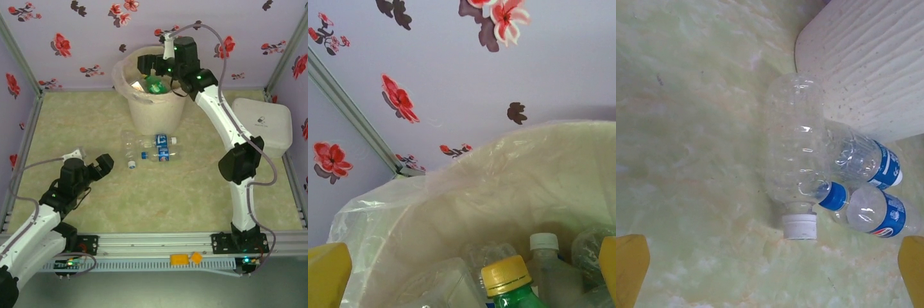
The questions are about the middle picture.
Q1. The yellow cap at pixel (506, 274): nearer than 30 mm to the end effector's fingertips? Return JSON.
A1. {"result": false}

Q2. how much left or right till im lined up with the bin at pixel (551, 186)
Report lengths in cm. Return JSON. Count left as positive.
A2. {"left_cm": -8.3}

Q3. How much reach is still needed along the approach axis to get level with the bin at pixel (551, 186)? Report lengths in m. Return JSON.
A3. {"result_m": 0.151}

